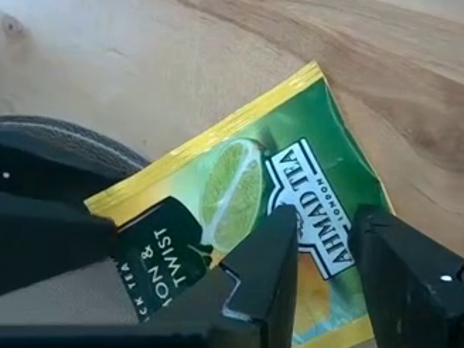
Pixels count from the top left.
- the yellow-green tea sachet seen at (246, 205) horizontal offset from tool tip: left 2.2 centimeters
